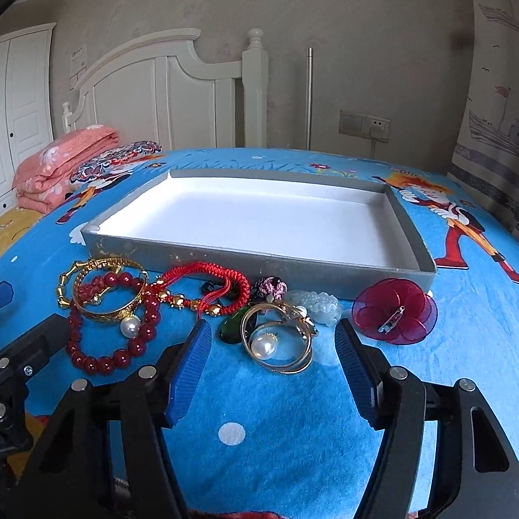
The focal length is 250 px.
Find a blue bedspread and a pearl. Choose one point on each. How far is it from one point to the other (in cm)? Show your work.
Blue bedspread: pixel (303, 458), depth ~ 8.3 cm
Pearl: pixel (265, 345), depth ~ 12.3 cm
Offset in the image plane ~ 4.7 cm
Depth offset = 12.3 - 8.3 = 4.0 cm
Straight-line distance = sqrt(offset in the image plane**2 + depth offset**2) = sqrt(4.7**2 + 4.0**2) = 6.2 cm
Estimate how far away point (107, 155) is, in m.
0.683
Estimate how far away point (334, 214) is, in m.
0.254
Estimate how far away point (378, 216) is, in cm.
25.3
